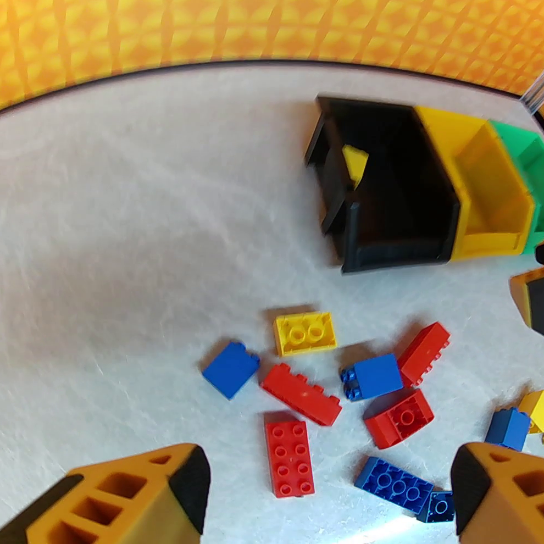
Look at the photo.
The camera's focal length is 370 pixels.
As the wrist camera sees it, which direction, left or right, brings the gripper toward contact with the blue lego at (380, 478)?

right

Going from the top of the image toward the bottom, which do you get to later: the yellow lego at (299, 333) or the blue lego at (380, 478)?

the blue lego

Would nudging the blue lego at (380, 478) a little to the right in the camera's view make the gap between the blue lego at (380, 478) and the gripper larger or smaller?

larger

